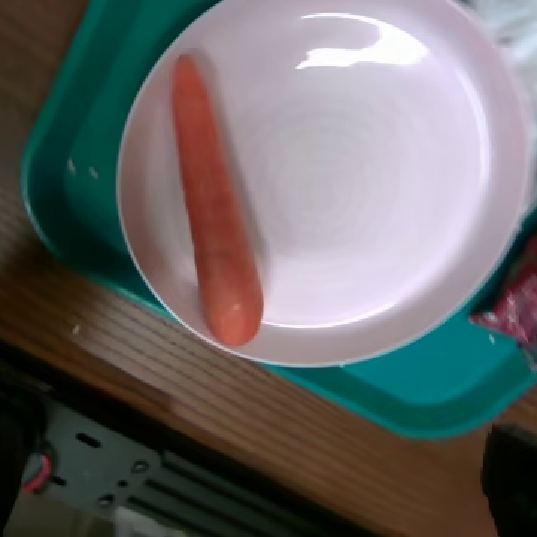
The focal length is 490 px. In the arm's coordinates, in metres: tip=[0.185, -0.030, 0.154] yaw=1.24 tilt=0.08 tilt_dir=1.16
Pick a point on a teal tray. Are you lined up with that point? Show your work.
Teal tray: at (434, 388)
Going straight down, the gripper lands at: (228, 210)
Error right in the image: about 0.129 m
Error up in the image: about -0.128 m
Image right, in the arm's axes = (cos(yaw), sin(yaw)) = (cos(1.24), sin(1.24)) = (0.325, 0.946)
Image up, in the arm's axes = (-sin(yaw), cos(yaw)) = (-0.946, 0.325)
Move = error right * image right + error up * image up = 0.129 * (0.325, 0.946) + (-0.128) * (-0.946, 0.325) = (0.163, 0.080) m
Target = tip + move = (0.185, -0.030) + (0.163, 0.080) = (0.348, 0.050) m
Length of the move = sqrt(0.163^2 + 0.080^2) = 0.182 m
Lined up (within 0.02 m)? 0.182 >= 0.02, so no
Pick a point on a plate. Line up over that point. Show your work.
Plate: at (364, 88)
Going straight down, the gripper lands at: (228, 210)
Error right in the image: about 0.061 m
Error up in the image: about 0.050 m
Image right, in the arm's axes = (cos(yaw), sin(yaw)) = (cos(1.24), sin(1.24)) = (0.325, 0.946)
Image up, in the arm's axes = (-sin(yaw), cos(yaw)) = (-0.946, 0.325)
Move = error right * image right + error up * image up = 0.061 * (0.325, 0.946) + 0.050 * (-0.946, 0.325) = (-0.027, 0.074) m
Target = tip + move = (0.185, -0.030) + (-0.027, 0.074) = (0.158, 0.044) m
Length of the move = sqrt((-0.027)^2 + 0.074^2) = 0.079 m
Lined up to begin with (within 0.02 m)? 0.079 >= 0.02, so no
